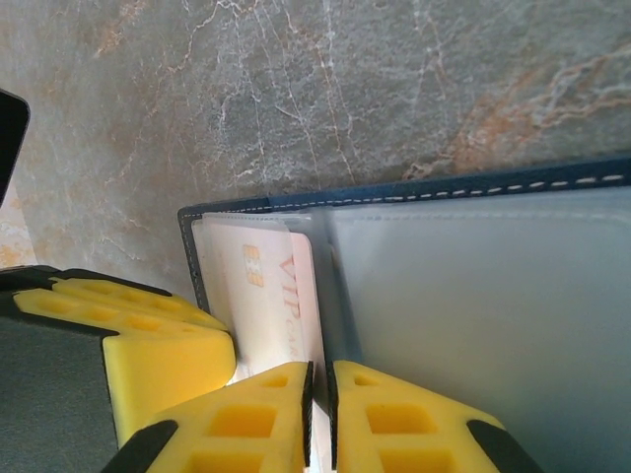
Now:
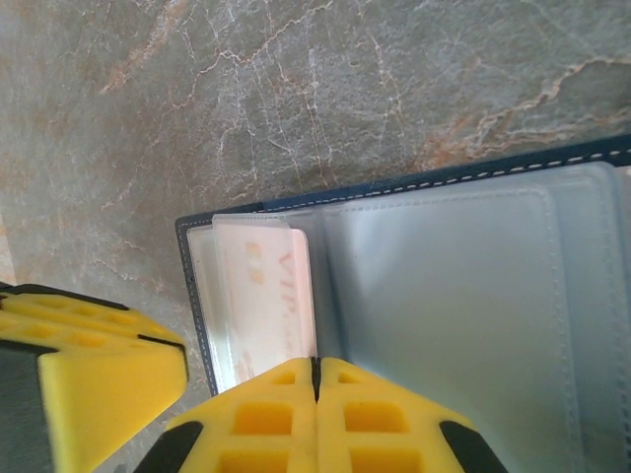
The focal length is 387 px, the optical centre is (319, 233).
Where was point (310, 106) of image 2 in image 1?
[324, 64]
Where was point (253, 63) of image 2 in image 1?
[256, 12]
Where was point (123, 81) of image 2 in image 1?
[116, 42]
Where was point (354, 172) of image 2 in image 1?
[379, 146]
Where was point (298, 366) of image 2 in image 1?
moved
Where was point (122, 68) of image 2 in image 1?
[114, 27]
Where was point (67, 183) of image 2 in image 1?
[71, 157]
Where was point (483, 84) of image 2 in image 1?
[563, 22]
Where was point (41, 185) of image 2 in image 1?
[48, 159]
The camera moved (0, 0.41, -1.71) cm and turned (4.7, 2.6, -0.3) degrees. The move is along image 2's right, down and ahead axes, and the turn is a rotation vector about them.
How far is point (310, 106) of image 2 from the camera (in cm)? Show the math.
Same point in image 1: (324, 64)
Lens distortion: small
Corrected for the turn = (324, 64) rotated by (-4.7, -2.6, 0.3) degrees = (307, 101)
Parallax in y = 101 - 106 = -5 px, too small to triangulate
Estimated depth ~ 10.5 cm
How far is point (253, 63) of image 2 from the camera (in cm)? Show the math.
Same point in image 1: (256, 12)
Lens distortion: small
Corrected for the turn = (256, 12) rotated by (-4.7, -2.6, 0.3) degrees = (242, 50)
Parallax in y = 50 - 63 = -13 px
Pixels from centre = 50 - 233 = -183 px
Depth = (focal length * move down - pixels from centre * move ahead) / parallax = (387 * 0.41 - (-183) * (-1.71)) / (-13) = (158.67 - 312.93) / (-13) = -154.26 / (-13) = 11.9 cm
